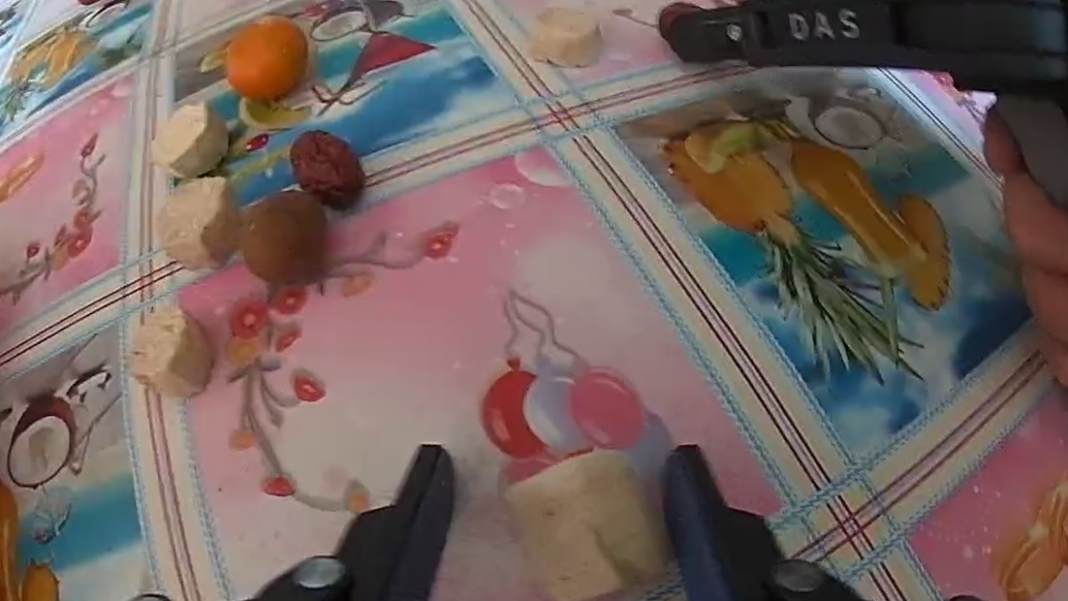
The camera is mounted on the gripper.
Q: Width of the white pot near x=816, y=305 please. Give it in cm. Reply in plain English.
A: There isn't a white pot in this view.
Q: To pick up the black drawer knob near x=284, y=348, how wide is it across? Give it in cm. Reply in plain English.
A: I can't see the black drawer knob here.
